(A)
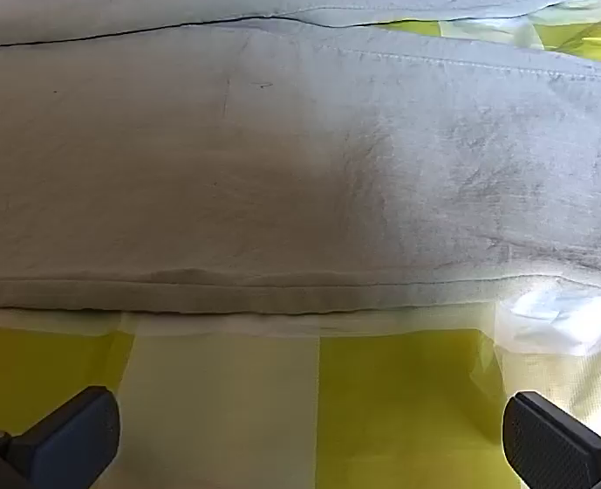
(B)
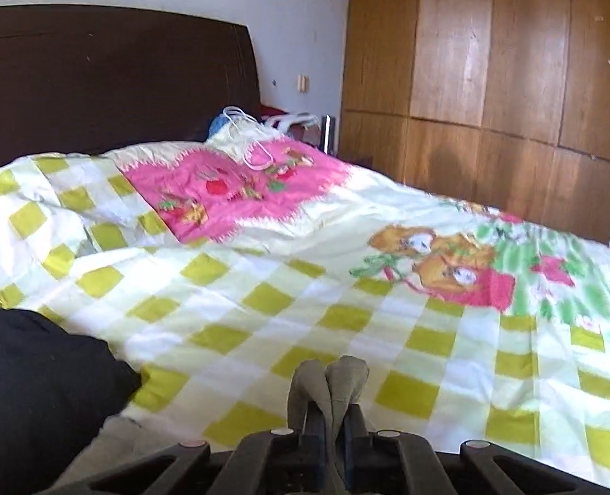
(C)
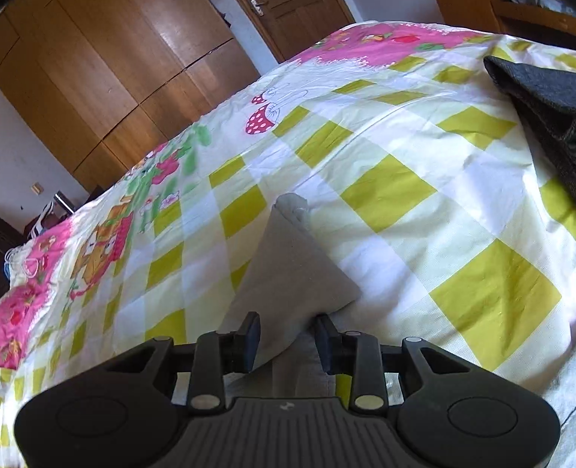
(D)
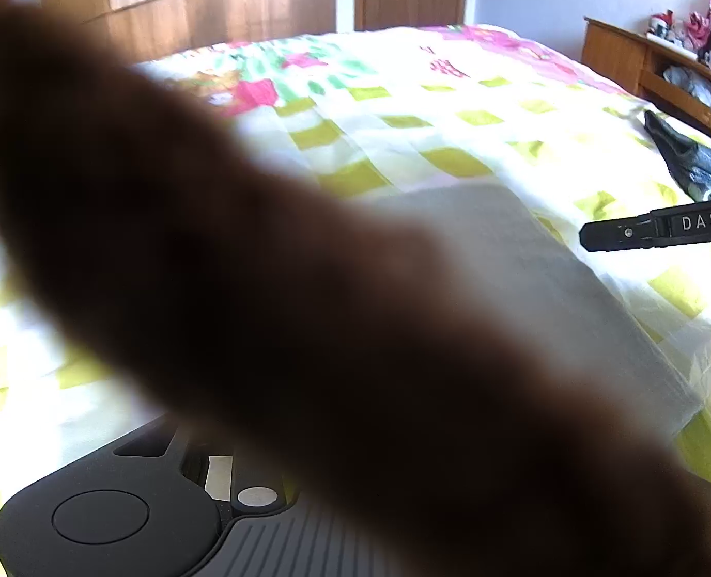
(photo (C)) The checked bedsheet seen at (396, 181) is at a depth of 19.4 centimeters.
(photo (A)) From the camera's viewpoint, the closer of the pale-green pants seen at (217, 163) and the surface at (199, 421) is the surface at (199, 421).
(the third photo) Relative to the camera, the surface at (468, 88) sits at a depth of 23.4 centimeters.
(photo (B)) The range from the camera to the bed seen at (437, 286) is 60.8 centimeters.
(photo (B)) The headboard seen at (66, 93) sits 85.4 centimeters from the camera.
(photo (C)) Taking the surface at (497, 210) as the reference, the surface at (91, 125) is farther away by 146.8 centimeters.
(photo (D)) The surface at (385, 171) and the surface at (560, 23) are 233.7 centimeters apart.
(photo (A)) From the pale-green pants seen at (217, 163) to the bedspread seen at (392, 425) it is 12.3 centimeters.
